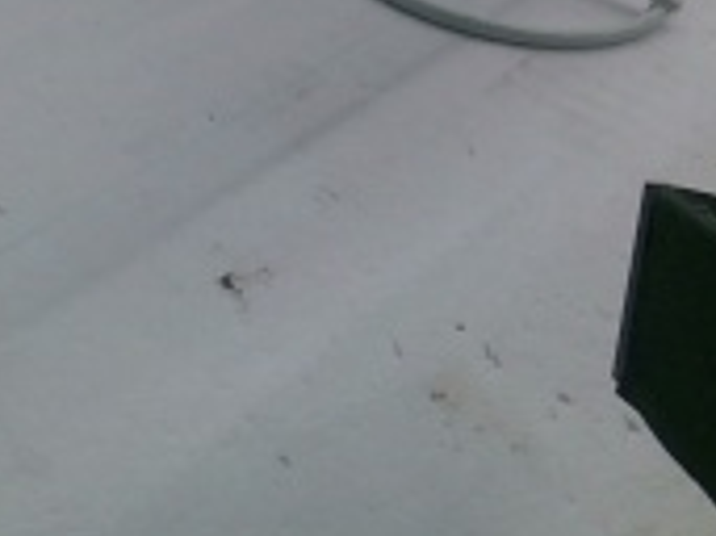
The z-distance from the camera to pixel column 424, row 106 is 263 mm.
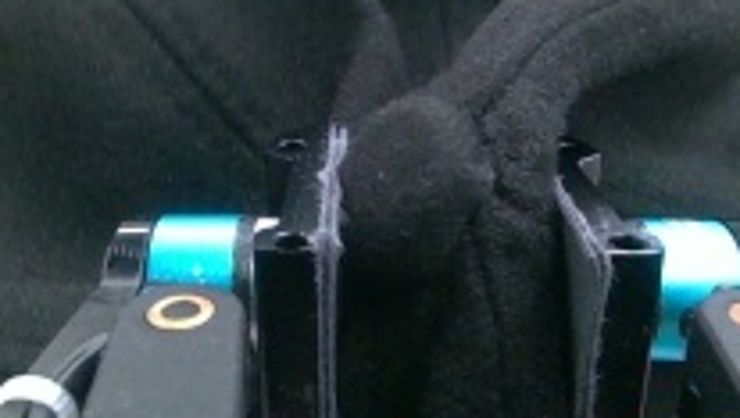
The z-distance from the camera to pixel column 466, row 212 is 101 mm.
